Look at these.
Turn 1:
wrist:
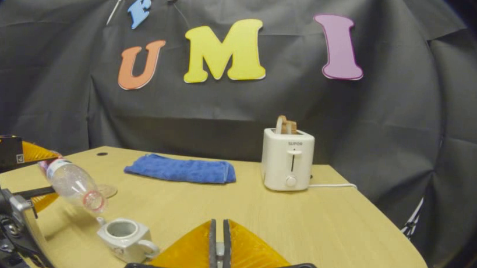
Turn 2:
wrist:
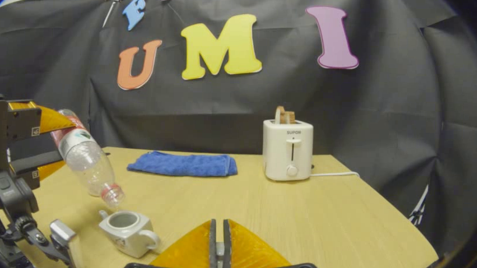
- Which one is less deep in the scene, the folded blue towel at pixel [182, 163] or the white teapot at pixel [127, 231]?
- The white teapot
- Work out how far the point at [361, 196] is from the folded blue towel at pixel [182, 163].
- 51.4 centimeters
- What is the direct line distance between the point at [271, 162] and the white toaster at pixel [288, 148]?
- 5.9 centimeters
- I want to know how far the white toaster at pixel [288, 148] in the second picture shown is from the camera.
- 43.9 centimeters
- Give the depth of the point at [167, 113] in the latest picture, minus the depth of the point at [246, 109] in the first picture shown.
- 10.3 centimeters
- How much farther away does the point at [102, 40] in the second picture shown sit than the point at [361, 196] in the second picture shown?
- 57.6 centimeters
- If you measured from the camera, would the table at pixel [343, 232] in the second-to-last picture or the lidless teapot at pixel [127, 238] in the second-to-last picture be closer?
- The lidless teapot
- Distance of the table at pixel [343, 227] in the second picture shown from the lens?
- 23.7 centimeters
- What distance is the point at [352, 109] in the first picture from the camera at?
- 55.1 centimeters
